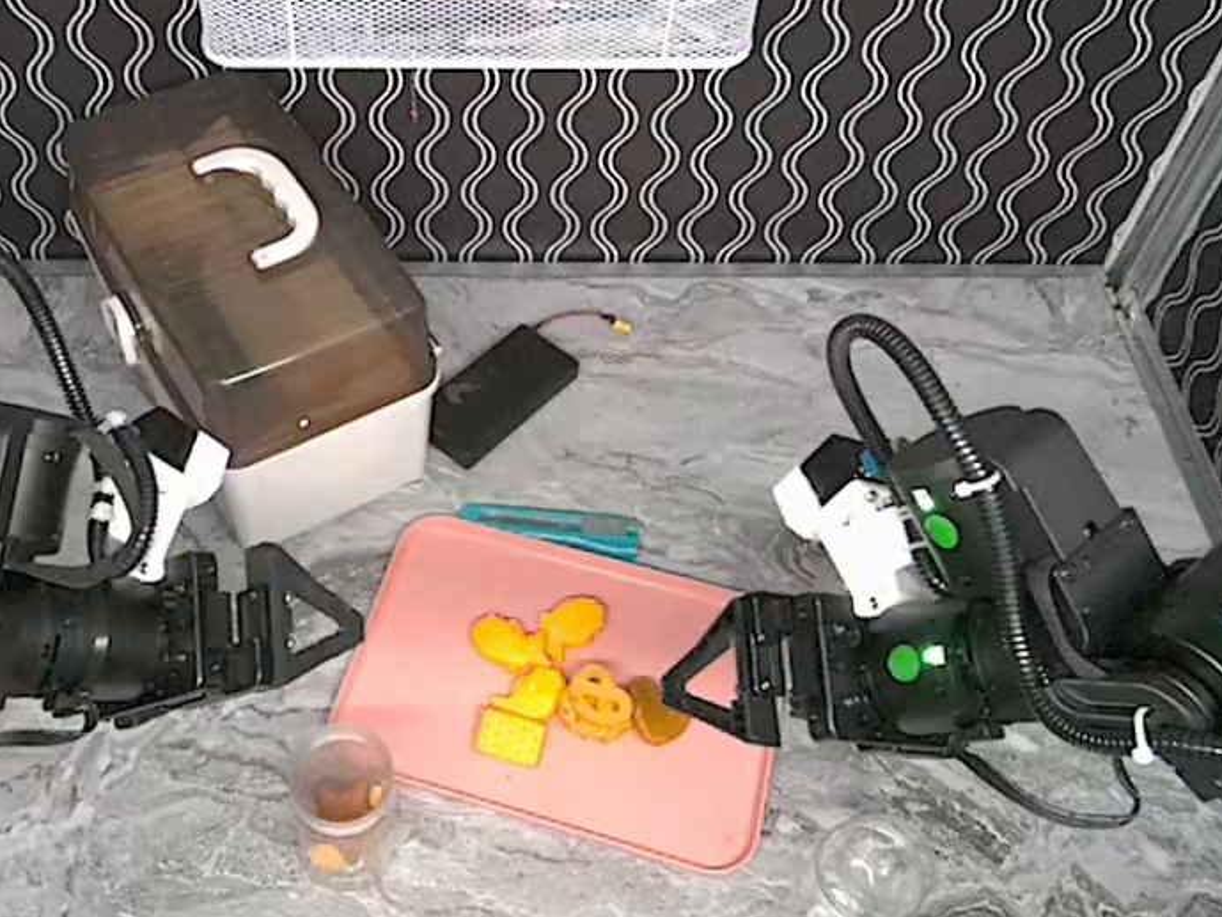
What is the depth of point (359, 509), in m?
1.05
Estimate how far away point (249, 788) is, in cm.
92.0
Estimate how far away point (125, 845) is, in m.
0.89
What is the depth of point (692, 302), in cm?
121.1
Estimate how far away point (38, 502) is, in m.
0.56
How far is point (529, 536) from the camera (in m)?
1.05
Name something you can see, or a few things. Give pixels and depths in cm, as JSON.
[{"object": "clear jar dark cookies", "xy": [344, 788], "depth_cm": 85.1}, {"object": "square waffle cookie", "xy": [497, 733], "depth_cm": 92.7}, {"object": "black battery pack", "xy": [513, 376], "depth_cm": 112.2}]
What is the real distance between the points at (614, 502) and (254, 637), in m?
0.53
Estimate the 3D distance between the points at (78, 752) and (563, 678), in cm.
34.7
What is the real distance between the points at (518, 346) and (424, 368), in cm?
19.4
